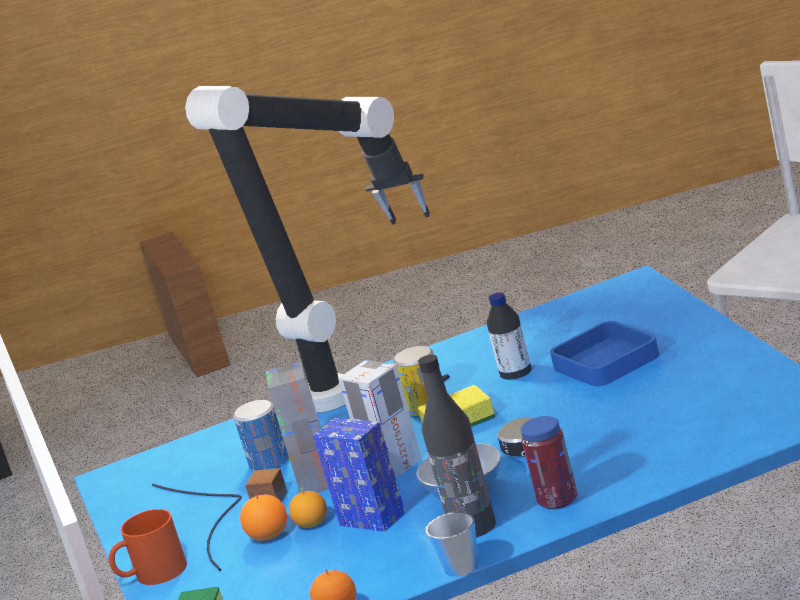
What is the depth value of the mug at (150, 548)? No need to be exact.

About 326 centimetres

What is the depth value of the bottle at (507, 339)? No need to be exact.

About 363 centimetres

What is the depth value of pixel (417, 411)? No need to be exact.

About 360 centimetres

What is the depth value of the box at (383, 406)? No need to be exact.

About 338 centimetres

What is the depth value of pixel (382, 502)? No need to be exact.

About 324 centimetres

